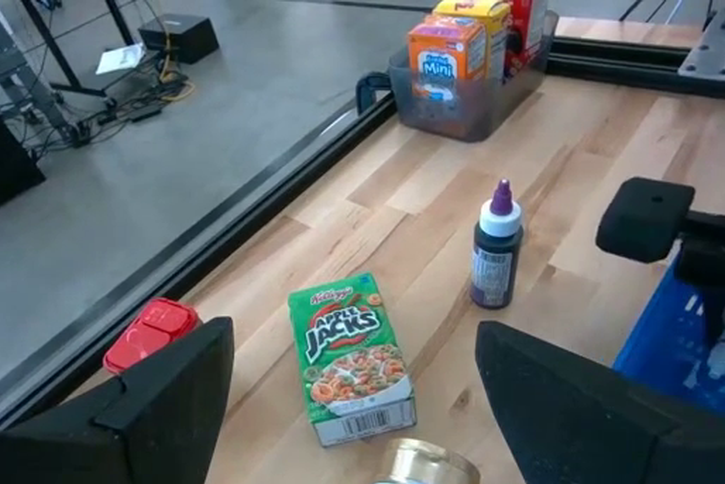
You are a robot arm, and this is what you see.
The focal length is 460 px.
> Set the gripper width for the purple bottle: how wide is it?
Looks like 3.3 centimetres.
> Find the depth of the purple bottle.
It's 33.5 centimetres away.
> Could you check which is nearer to the camera, the tin or the cereal box?
The closer one is the tin.
